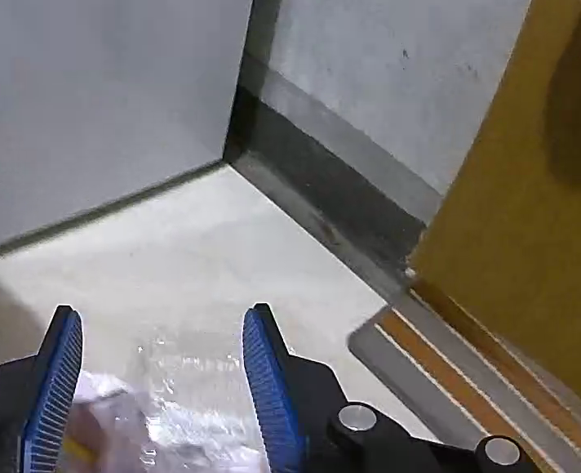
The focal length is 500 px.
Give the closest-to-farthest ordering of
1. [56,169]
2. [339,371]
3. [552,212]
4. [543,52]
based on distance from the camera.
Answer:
[543,52] → [552,212] → [56,169] → [339,371]

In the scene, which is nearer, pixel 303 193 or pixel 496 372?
pixel 496 372

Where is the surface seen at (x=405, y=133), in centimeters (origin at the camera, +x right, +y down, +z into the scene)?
(20.0, -16.7, 82.5)

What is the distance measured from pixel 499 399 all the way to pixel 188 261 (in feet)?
1.957

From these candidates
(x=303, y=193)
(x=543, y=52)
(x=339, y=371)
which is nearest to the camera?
(x=543, y=52)

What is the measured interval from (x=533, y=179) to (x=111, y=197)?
0.679 metres

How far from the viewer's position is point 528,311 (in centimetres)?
70.6

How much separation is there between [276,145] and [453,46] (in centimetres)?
44.2

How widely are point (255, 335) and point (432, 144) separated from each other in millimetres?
747

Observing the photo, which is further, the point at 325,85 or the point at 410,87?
the point at 325,85

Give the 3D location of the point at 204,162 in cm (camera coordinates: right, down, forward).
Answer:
(-16.9, -14.7, 98.2)

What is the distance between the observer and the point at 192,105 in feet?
2.789

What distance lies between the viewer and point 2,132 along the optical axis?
1.919 ft

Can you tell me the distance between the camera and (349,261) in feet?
3.113

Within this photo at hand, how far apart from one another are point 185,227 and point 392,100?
0.424 meters

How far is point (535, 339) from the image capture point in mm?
716

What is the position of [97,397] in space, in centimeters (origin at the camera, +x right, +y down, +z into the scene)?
(-13.6, 12.1, 33.8)

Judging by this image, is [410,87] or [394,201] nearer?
[410,87]

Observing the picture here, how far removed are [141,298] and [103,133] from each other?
0.266 m

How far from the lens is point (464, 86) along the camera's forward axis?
721 mm

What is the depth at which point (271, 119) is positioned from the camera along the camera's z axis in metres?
1.008

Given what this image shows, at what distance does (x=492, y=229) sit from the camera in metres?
0.689

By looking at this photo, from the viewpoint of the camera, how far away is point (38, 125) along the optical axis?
0.625 metres
